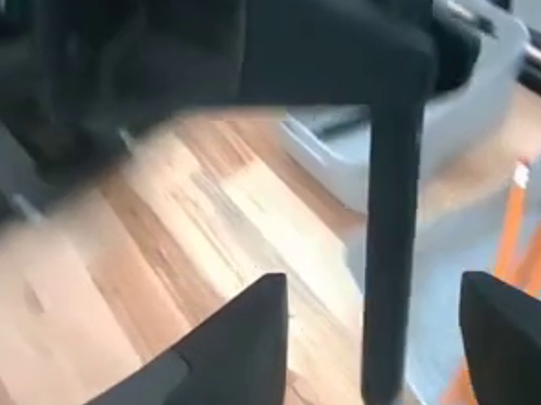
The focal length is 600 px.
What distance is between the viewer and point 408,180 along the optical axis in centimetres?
10.5

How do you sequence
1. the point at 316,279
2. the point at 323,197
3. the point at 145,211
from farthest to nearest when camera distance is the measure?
1. the point at 145,211
2. the point at 323,197
3. the point at 316,279

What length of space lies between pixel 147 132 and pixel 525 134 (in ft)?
1.152

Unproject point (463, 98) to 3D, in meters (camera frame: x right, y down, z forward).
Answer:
(0.143, -0.078, 0.432)

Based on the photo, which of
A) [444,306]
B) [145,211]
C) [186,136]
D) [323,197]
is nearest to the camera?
[444,306]

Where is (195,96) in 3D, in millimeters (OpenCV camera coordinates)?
(-15, -21, 121)

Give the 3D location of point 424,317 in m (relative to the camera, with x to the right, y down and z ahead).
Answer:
(0.110, 0.082, 0.418)

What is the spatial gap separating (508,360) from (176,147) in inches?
20.00

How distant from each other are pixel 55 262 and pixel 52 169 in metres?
0.089

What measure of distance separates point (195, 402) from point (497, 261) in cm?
36.3

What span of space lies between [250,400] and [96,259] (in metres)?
0.463

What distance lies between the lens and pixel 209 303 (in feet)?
1.528

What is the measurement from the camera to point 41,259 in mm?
529

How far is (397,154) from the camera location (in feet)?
0.343

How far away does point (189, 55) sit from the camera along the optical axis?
0.395 ft

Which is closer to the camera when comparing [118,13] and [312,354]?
[118,13]

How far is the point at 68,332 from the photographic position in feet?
1.571

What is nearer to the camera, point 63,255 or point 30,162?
point 63,255

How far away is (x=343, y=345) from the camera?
1.383 feet

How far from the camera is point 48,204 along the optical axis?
56.1 cm

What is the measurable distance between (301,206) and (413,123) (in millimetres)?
398

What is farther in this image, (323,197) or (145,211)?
(145,211)

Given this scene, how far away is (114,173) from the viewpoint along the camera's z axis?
0.569m
